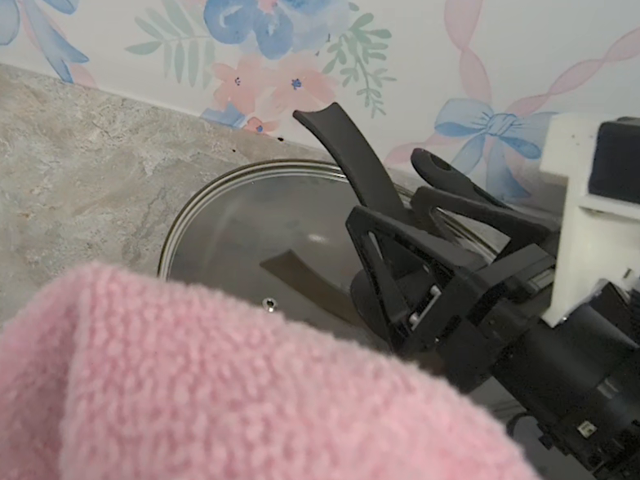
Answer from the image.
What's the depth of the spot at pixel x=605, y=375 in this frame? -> approximately 0.286 m
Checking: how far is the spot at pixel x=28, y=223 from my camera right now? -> approximately 0.435 m
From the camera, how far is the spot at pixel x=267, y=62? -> approximately 0.611 m
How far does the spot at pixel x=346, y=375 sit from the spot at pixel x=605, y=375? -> approximately 0.251 m
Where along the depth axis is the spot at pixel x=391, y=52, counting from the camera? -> approximately 0.624 m
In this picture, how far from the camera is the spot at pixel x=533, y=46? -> approximately 0.642 m
